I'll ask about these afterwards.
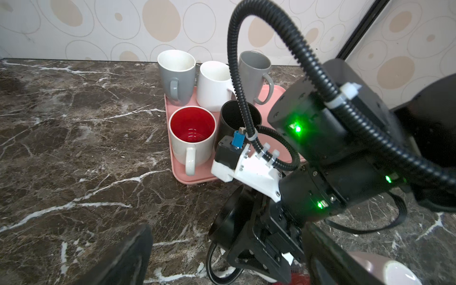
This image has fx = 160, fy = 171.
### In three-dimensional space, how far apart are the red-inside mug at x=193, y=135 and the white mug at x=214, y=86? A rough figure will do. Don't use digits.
one hundred eighteen millimetres

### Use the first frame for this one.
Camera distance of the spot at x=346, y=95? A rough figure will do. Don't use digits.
one hundred millimetres

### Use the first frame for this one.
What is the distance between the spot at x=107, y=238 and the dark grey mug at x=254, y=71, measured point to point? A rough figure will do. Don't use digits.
four hundred one millimetres

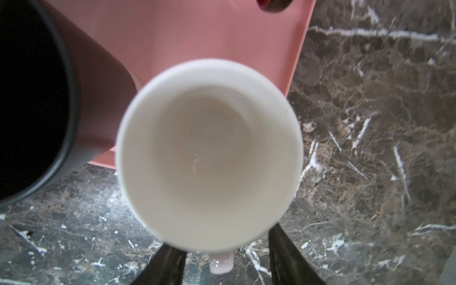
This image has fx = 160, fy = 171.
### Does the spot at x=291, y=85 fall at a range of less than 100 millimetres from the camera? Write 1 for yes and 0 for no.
0

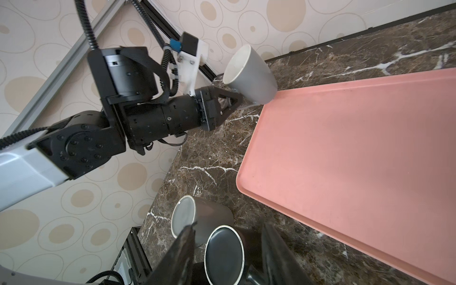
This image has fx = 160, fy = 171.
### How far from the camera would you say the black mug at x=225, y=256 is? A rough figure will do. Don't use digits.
two hundred twenty-nine millimetres

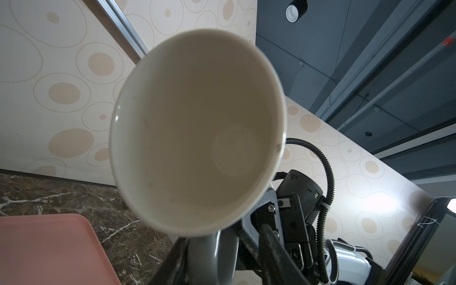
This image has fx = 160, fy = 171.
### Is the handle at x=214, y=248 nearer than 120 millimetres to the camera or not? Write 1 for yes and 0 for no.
1

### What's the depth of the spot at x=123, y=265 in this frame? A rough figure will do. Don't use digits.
four hundred thirty-one millimetres

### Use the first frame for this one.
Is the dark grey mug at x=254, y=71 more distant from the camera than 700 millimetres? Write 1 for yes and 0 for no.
0

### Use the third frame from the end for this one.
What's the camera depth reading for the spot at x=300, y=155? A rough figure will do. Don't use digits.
seventy-two millimetres

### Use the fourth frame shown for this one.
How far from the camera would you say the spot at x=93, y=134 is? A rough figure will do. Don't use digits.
five hundred fifteen millimetres

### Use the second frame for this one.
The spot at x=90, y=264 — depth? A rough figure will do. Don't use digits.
one hundred seventy-eight millimetres

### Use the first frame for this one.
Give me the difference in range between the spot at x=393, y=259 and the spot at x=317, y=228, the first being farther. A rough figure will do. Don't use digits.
two hundred thirteen millimetres

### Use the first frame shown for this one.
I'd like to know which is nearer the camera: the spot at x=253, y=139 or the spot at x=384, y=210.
the spot at x=253, y=139

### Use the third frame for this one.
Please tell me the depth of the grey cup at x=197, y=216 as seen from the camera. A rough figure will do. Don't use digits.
two hundred ninety-one millimetres

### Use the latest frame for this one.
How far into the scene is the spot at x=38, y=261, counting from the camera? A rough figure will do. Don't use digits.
two hundred ninety-three millimetres

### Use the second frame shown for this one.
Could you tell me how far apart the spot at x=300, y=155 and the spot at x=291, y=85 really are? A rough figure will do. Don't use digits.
one hundred twenty-six millimetres

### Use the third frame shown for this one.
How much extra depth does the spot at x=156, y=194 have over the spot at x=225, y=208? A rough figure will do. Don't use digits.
three hundred twenty-eight millimetres

